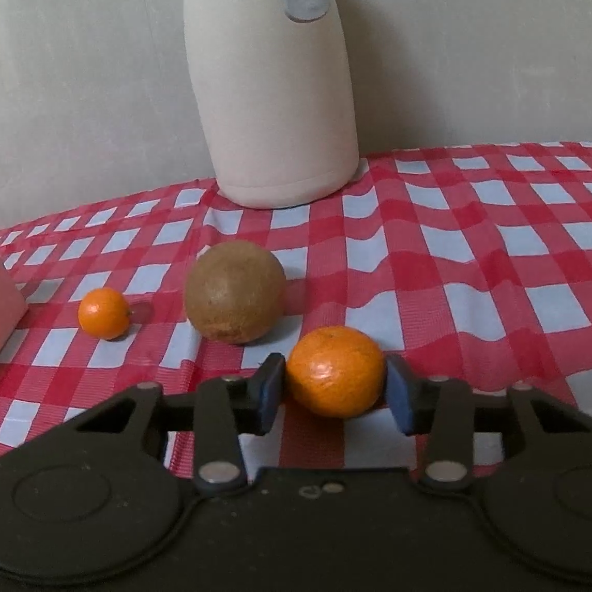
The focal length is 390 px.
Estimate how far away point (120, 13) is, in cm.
29.4
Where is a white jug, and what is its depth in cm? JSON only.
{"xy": [261, 23], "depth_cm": 20.9}
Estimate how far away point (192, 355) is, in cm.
17.8
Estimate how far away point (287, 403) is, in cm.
15.1
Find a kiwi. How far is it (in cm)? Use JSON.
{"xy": [233, 294], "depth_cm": 16.9}
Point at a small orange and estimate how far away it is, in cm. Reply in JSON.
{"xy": [104, 313], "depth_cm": 18.7}
